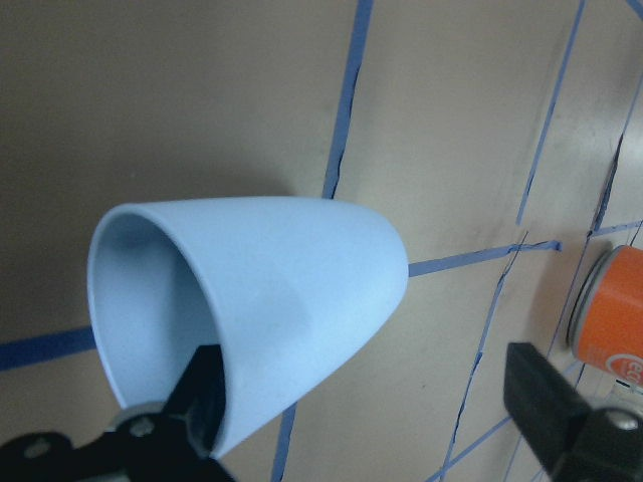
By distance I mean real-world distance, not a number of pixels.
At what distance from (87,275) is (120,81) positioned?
0.215ft

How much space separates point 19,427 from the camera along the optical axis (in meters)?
0.162

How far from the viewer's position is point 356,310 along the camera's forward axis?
16.3 centimetres

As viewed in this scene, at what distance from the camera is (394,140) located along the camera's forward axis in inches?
10.40

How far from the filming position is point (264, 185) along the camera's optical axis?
0.208m

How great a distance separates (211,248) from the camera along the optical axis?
126 millimetres

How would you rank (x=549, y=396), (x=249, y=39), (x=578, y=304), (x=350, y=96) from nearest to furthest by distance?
(x=549, y=396) → (x=249, y=39) → (x=350, y=96) → (x=578, y=304)

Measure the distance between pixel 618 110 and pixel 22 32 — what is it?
1.913 feet

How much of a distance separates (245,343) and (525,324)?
458mm

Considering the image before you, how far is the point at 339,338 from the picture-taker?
0.156 metres

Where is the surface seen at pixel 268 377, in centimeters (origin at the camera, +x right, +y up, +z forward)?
(-1.5, -3.7, 12.9)

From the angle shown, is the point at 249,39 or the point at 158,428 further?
the point at 249,39

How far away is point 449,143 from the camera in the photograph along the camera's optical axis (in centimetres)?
30.5

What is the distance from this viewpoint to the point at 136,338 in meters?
0.168

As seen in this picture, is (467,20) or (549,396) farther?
(467,20)

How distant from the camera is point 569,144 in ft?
1.483

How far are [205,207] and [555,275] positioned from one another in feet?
1.631

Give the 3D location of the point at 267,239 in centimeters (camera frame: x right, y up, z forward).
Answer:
(-1.7, 0.1, 14.2)

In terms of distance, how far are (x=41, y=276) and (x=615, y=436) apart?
0.166m

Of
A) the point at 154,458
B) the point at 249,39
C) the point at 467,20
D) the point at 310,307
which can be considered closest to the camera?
the point at 154,458

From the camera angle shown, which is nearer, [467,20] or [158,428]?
[158,428]

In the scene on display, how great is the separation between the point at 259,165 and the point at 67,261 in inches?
3.33

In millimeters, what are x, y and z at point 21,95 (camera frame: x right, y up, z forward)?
(-89, 43, 136)
